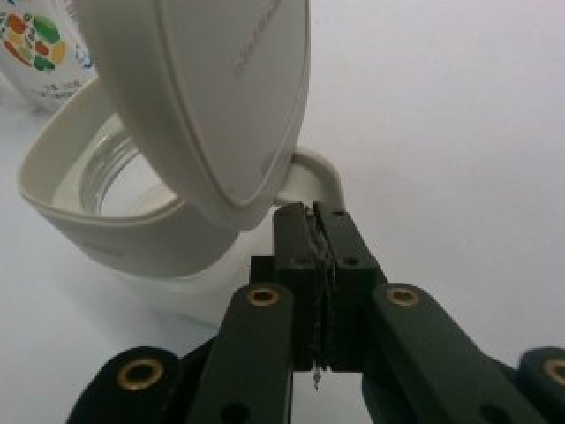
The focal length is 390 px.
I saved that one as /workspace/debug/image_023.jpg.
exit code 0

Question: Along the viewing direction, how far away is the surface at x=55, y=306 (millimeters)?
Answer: 219 mm

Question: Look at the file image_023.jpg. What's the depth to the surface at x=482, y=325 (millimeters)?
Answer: 176 mm

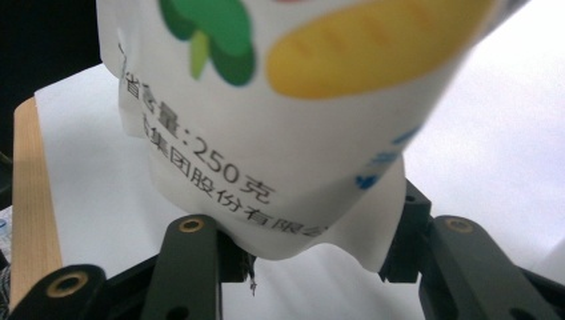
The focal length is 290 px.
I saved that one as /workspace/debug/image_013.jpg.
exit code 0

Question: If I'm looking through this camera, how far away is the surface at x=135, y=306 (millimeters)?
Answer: 64 mm

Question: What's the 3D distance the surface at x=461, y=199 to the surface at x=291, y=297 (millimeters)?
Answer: 93 mm

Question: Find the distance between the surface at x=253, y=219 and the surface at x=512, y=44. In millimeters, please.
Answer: 259 mm

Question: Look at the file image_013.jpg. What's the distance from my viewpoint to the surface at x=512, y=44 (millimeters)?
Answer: 220 mm

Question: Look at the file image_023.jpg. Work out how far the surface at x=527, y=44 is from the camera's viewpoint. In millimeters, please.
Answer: 275 mm

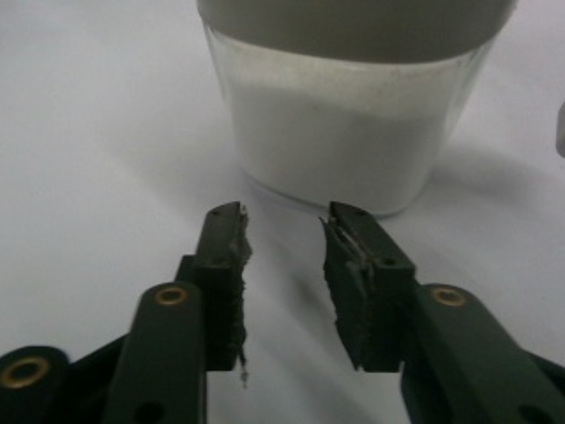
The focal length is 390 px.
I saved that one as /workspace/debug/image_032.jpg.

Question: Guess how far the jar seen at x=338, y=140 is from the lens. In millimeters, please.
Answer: 106 mm

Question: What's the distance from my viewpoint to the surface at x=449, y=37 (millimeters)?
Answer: 76 mm

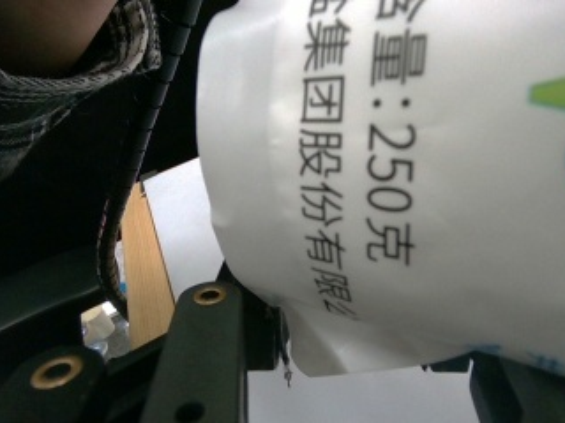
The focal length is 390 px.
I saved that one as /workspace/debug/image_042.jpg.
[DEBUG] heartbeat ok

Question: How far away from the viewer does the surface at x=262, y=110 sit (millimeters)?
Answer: 61 mm

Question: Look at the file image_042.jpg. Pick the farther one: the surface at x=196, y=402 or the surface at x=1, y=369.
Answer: the surface at x=1, y=369

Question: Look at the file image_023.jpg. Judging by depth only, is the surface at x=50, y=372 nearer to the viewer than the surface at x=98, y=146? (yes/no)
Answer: no

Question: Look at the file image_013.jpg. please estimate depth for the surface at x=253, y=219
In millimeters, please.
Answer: 68 mm

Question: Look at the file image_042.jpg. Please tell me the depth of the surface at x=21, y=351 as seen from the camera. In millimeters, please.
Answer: 361 mm

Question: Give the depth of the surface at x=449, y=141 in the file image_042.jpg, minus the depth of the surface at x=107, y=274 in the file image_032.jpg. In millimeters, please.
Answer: -89 mm

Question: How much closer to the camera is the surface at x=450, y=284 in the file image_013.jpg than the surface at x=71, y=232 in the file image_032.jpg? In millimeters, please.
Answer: 87 mm

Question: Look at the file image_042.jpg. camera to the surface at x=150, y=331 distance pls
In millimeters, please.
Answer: 270 mm

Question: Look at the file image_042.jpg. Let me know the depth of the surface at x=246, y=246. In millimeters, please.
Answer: 74 mm

